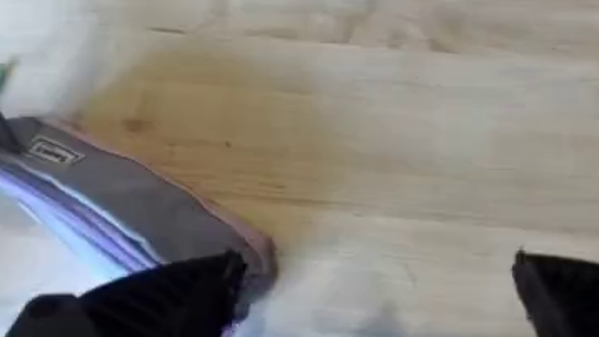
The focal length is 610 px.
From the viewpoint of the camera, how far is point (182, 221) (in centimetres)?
40.3

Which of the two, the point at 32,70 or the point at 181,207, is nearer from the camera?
the point at 181,207

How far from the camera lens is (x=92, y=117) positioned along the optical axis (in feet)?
1.693

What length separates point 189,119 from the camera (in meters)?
0.499

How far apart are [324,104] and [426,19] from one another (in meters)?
0.107

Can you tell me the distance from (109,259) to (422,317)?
21.1 centimetres

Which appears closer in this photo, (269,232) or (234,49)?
(269,232)

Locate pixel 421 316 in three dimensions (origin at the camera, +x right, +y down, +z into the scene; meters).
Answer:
(0.086, 0.105, 0.421)

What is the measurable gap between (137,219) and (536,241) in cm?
27.0

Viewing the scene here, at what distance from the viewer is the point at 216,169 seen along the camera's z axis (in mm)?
483

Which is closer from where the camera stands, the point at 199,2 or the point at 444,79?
the point at 444,79

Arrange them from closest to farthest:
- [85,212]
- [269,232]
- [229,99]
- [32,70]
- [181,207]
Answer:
[85,212] → [181,207] → [269,232] → [229,99] → [32,70]

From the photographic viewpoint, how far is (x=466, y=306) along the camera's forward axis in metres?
0.417

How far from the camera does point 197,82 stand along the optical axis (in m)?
0.507

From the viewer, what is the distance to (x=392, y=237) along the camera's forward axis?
0.441 metres

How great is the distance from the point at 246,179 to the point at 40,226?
16.3 centimetres

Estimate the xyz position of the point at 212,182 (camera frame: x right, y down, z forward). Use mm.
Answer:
(-65, 11, 480)

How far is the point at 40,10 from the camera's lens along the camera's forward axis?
0.555 metres

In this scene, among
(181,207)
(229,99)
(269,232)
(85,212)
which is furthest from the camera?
(229,99)

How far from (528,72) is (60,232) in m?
0.350

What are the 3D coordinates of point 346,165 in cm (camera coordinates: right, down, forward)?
(3.6, -0.2, 46.3)

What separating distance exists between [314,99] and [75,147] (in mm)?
174

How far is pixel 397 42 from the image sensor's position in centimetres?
48.5
